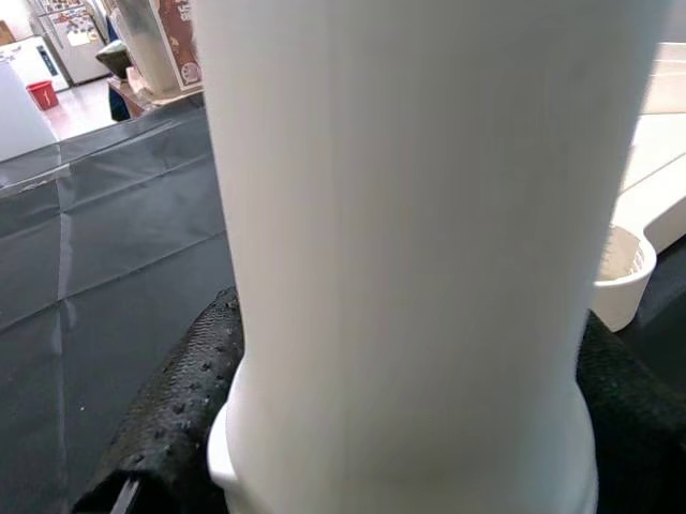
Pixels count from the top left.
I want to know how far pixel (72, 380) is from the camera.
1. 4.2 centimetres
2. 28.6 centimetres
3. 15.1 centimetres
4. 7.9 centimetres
2
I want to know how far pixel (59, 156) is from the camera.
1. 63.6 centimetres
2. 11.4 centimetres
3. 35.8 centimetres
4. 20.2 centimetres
1
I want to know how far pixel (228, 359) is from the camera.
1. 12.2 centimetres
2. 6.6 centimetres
2
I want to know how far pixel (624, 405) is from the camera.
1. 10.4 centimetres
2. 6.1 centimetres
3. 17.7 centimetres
2
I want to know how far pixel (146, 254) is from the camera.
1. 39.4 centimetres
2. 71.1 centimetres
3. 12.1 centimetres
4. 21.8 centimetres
1
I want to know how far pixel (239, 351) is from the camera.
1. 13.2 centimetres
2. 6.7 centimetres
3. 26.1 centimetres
2
